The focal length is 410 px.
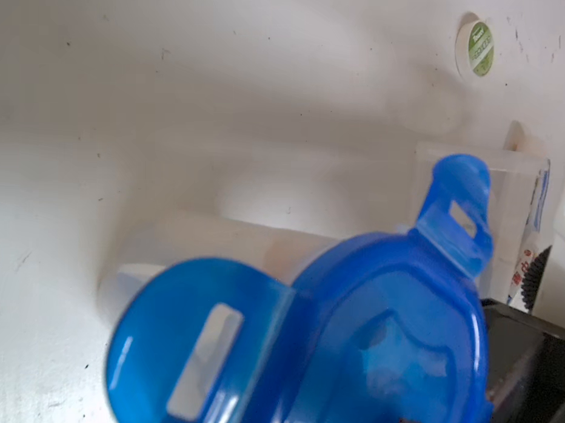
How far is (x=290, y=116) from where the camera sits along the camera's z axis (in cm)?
23.8

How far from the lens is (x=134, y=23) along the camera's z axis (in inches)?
7.22

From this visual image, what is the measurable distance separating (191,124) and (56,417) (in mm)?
142

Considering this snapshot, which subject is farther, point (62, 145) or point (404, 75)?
point (404, 75)

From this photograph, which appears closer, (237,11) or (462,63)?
(237,11)

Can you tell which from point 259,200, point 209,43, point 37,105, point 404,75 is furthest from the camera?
point 404,75

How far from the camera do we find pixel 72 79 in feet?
0.565

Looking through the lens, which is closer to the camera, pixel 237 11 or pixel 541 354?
pixel 541 354

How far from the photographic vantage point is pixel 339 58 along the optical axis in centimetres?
25.5

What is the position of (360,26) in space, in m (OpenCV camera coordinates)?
(0.051, -0.112, 0.262)

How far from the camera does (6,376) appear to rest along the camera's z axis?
0.561ft

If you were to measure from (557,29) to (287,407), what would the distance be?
0.501 m

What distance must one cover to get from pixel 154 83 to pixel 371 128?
149 mm

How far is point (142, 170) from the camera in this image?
193 mm

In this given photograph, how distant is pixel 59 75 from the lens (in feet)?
0.556

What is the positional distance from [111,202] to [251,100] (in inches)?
3.49

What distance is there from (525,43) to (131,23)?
1.222 feet

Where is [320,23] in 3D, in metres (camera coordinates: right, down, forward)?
(0.023, -0.106, 0.244)

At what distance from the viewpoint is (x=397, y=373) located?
10.0 centimetres

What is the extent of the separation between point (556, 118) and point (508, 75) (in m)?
0.119

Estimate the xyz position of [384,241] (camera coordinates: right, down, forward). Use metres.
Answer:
(0.025, 0.007, 0.097)

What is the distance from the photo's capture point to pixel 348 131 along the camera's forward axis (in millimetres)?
266

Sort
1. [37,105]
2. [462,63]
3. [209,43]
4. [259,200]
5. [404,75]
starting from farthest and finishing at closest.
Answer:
[462,63]
[404,75]
[259,200]
[209,43]
[37,105]
